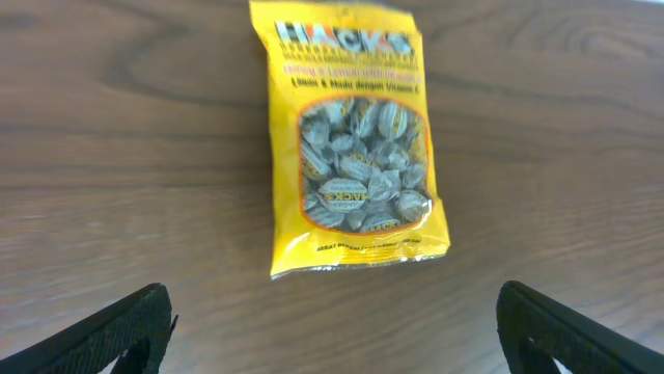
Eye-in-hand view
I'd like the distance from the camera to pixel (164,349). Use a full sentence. In this image, the depth of pixel (164,349) is roughly 0.095 m.
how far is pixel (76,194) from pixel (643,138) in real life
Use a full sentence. The Euclidean distance from pixel (643,138) to pixel (76,194) measures 0.449 m.
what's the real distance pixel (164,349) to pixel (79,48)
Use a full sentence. The direct distance between pixel (164,349) and pixel (79,48) works out to 0.171 m.
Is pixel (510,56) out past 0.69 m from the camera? No.
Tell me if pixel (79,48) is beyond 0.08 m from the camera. Yes.
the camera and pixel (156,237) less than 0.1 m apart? No.
